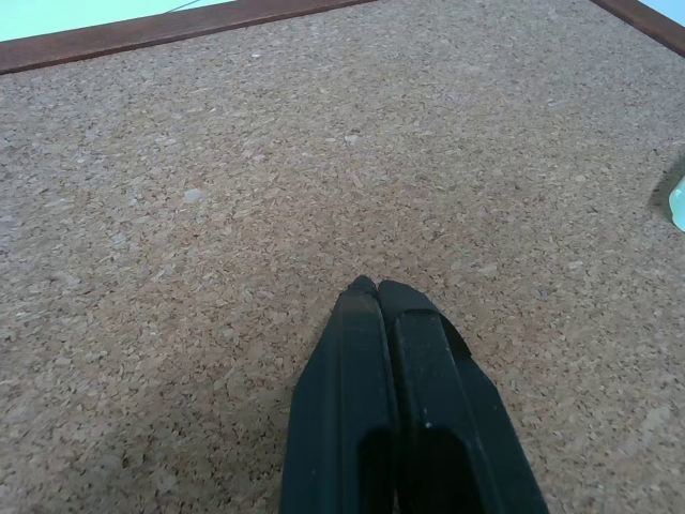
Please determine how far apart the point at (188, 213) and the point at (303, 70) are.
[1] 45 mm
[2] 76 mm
2
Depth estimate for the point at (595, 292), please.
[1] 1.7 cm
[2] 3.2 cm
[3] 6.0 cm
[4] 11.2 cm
4
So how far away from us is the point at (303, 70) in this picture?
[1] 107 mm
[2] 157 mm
2
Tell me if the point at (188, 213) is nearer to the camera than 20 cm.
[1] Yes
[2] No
1
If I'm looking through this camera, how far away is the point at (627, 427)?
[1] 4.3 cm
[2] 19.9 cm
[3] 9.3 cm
3
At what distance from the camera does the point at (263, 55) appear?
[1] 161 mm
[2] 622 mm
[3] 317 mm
1
